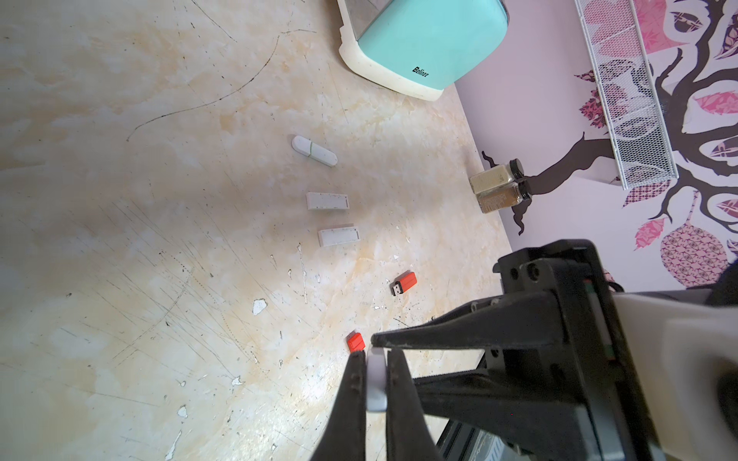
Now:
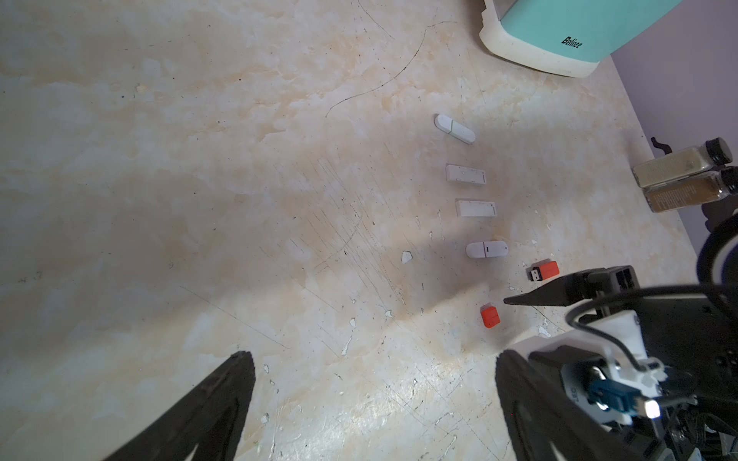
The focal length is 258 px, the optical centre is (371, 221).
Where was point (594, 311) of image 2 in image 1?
moved
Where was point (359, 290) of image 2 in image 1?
[191, 366]
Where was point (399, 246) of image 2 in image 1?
[249, 295]
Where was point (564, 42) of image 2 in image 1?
[414, 70]
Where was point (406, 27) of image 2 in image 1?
[253, 29]
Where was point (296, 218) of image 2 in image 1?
[72, 295]
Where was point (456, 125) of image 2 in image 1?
[316, 148]
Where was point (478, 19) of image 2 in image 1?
[337, 34]
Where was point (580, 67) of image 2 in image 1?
[430, 92]
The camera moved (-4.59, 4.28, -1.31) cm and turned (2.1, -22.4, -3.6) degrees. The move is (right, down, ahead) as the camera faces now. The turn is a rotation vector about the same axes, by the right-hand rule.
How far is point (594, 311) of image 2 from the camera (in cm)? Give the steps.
Same point in image 1: it moved, so can't triangulate
Depth ≈ 19.7 cm
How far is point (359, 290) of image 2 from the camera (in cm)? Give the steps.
Same point in image 1: (191, 366)
Lens distortion: small, but non-square pixels can throw off triangulation
Depth ≈ 23.7 cm
